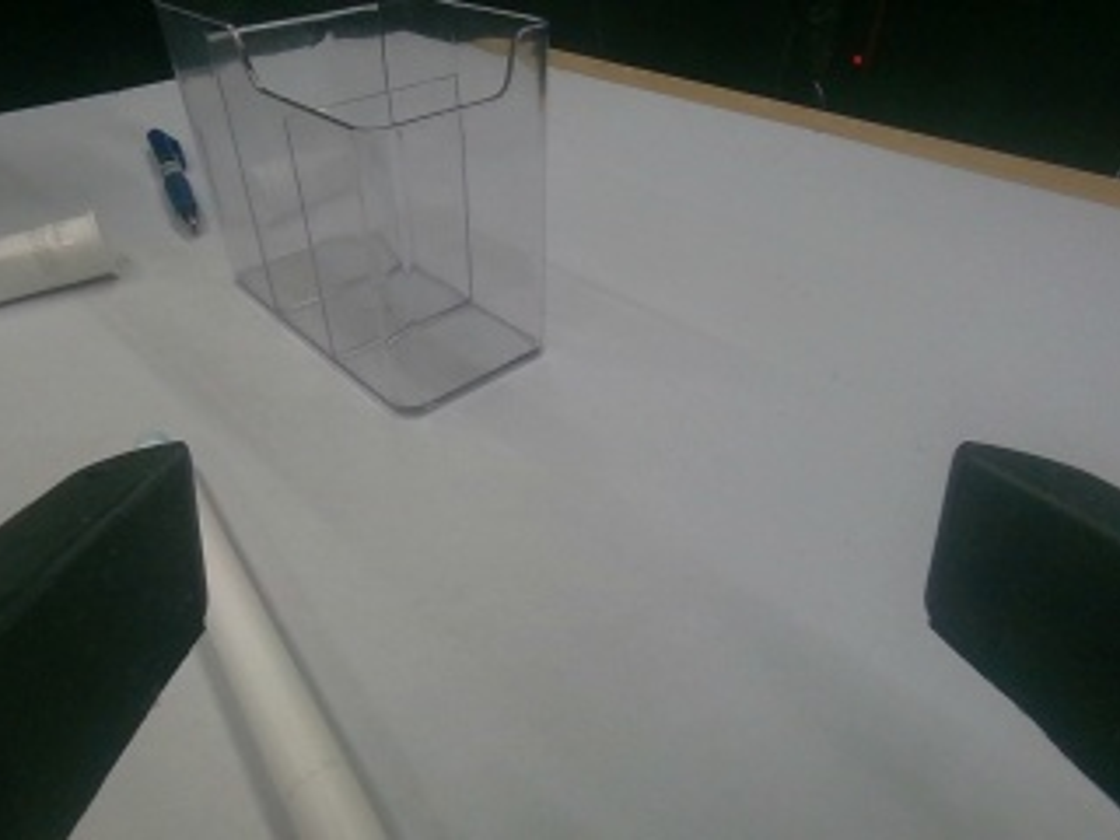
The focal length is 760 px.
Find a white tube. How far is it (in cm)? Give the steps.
Position in the image: (316, 778)
Endpoints: (233, 687), (289, 659)
Span in pixels = sqrt((289 - 233)^2 + (687 - 659)^2) = 63 px
Physical span: about 1.2 cm
Distance = focal length * physical span / span in pixels = 760 * 1.2 / 63 = 14.5 cm
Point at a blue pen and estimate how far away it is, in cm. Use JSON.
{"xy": [166, 148], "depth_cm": 41.3}
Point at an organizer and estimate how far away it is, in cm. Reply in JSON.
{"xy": [365, 106], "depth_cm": 26.4}
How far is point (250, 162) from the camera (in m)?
0.235
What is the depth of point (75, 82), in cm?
58.5
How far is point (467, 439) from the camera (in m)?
0.223
